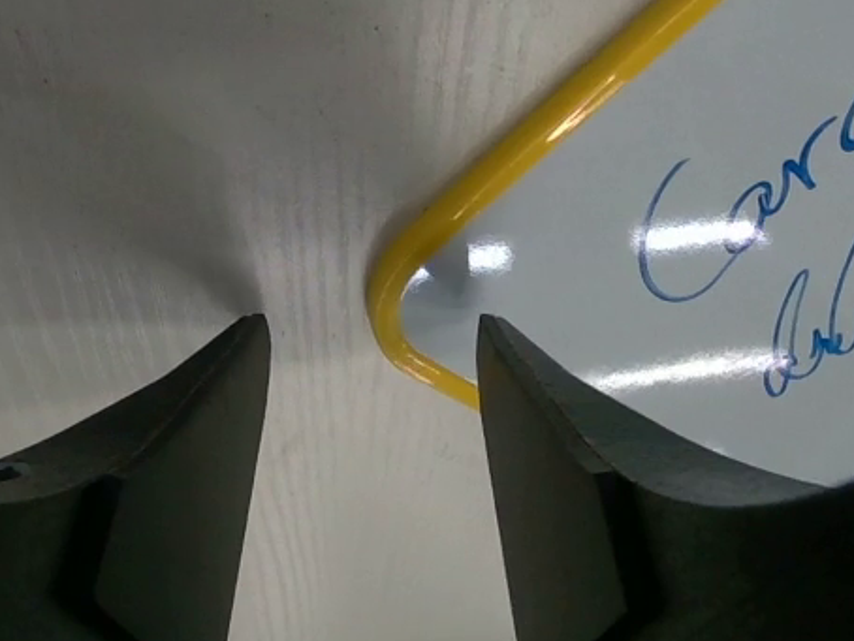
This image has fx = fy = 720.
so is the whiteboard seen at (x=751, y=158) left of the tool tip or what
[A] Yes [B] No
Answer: B
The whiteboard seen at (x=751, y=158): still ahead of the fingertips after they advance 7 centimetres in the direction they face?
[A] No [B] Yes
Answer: A
